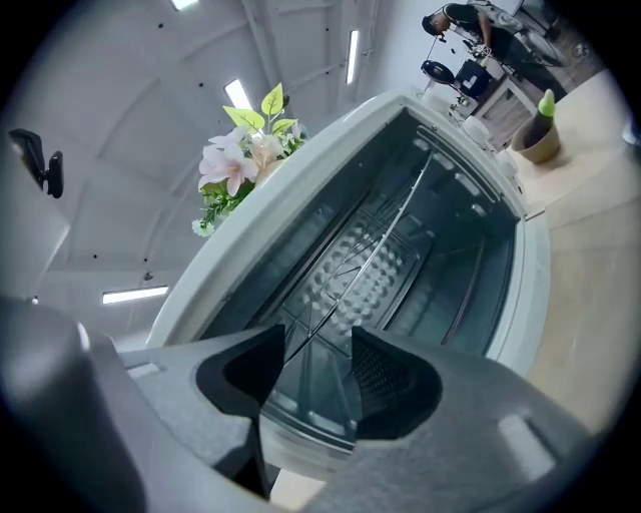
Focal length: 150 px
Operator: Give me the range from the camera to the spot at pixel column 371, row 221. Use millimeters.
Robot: 354 mm.
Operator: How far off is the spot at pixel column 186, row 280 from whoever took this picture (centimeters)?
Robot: 7.1 cm.
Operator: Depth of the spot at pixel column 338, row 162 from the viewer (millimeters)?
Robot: 100 mm.
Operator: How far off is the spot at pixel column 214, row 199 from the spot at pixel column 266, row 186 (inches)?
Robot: 6.3 in.
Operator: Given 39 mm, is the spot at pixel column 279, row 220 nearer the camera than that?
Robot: No.
